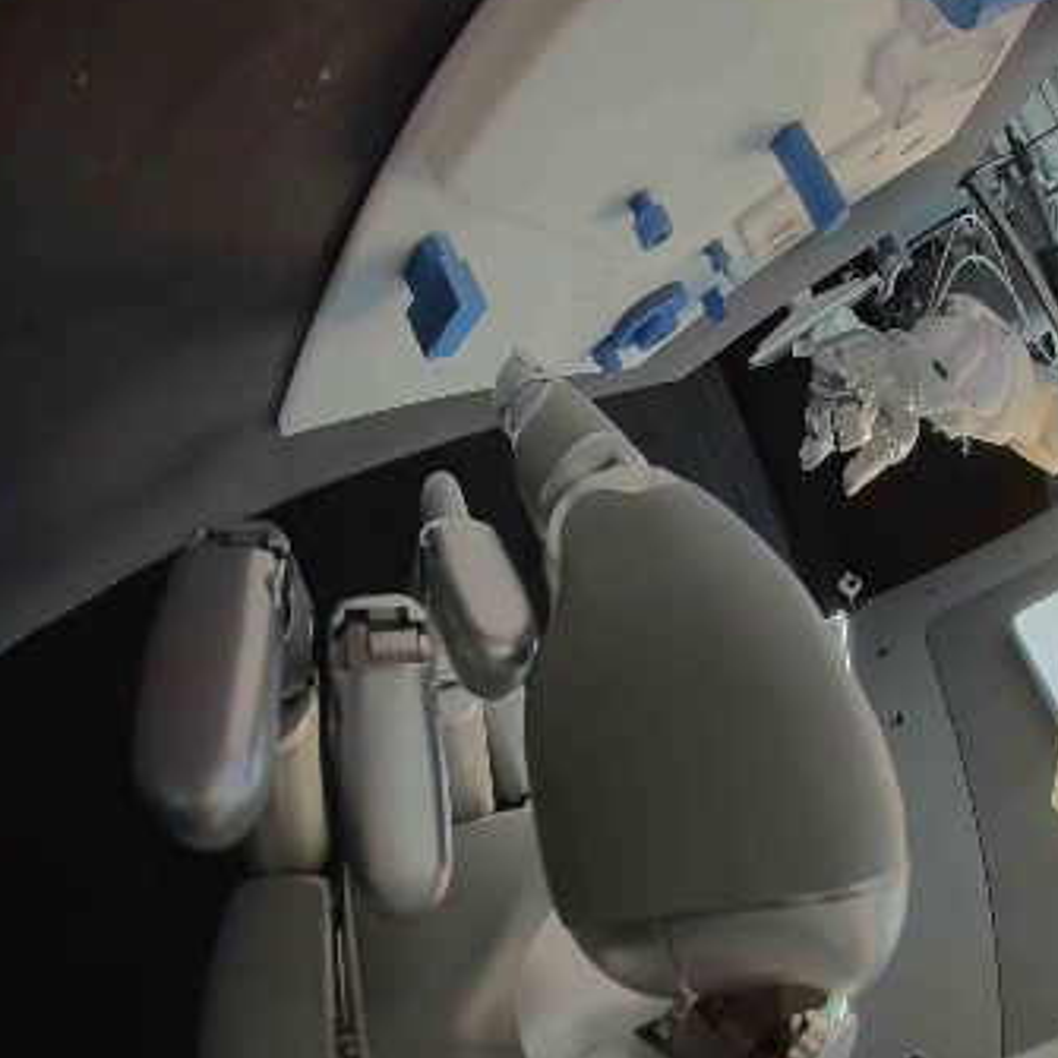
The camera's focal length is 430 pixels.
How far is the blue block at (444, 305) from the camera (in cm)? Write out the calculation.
True size ≈ 2.8 cm
Opposite edges: (421, 246), (461, 345)
Size in the image = √((461 - 421)² + (345 - 246)²) = 107 px
Distance = focal length · true size / size in the image = 430 · 2.8 / 107 = 11.3 cm
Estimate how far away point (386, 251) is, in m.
0.107
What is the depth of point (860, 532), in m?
2.475
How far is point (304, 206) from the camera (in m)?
0.081
